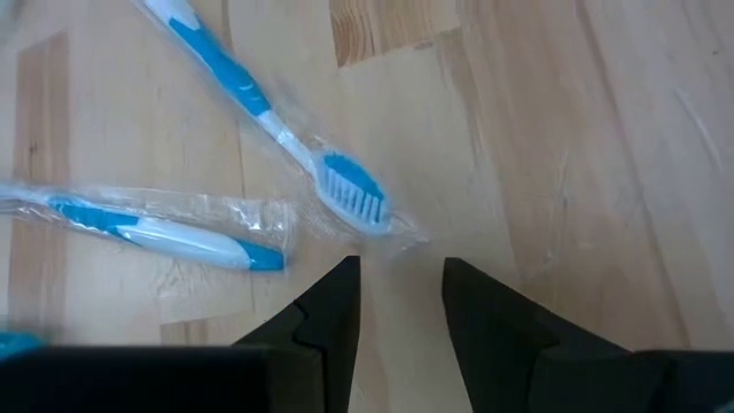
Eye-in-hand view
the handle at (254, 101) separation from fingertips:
84 mm
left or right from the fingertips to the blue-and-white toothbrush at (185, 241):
Left
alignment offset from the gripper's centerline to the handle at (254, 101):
Left by 53 mm, then up by 44 mm
